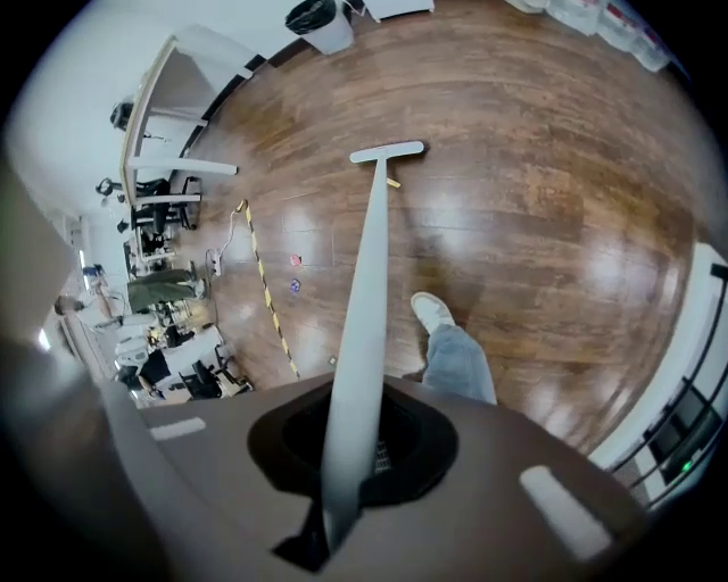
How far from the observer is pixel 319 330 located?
0.886 m

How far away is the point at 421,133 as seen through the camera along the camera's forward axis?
44.8cm

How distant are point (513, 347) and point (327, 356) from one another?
880mm

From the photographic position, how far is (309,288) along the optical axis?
0.835 metres

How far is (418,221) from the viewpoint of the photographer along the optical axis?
1.773 ft

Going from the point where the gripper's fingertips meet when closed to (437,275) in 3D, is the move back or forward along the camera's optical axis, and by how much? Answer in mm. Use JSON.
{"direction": "forward", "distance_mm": 453}

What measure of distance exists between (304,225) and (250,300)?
2.568ft

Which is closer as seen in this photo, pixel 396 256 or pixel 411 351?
pixel 396 256

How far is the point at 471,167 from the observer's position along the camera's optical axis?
0.418m

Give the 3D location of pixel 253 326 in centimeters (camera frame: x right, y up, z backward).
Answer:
(-86.8, -32.1, -124.3)

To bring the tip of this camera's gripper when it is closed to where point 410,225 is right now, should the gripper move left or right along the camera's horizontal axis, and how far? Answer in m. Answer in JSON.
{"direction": "right", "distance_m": 0.177}

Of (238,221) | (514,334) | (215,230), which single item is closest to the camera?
(514,334)

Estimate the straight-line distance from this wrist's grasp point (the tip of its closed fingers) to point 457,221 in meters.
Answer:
0.561

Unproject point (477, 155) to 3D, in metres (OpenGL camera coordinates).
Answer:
(0.368, 0.416, -0.397)

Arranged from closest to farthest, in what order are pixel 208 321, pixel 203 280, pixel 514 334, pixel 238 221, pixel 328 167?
pixel 514 334
pixel 328 167
pixel 238 221
pixel 203 280
pixel 208 321

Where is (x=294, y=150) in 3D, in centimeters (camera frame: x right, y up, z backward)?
(-32.2, 66.7, -67.5)

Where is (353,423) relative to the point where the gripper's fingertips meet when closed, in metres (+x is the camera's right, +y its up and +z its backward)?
(0.004, -0.013, 0.036)

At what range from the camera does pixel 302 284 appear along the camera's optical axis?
0.855 metres

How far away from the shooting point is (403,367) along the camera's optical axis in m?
0.717

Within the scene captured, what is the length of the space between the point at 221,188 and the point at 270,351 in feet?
4.546

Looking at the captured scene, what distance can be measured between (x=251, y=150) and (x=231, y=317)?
1433 millimetres

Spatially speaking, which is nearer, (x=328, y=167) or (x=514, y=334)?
(x=514, y=334)

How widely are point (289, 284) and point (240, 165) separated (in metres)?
0.919

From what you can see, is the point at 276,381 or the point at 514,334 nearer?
the point at 514,334

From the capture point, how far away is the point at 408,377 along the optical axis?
0.717 meters

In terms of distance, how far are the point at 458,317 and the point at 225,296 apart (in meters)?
1.811

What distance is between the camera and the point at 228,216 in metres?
1.058
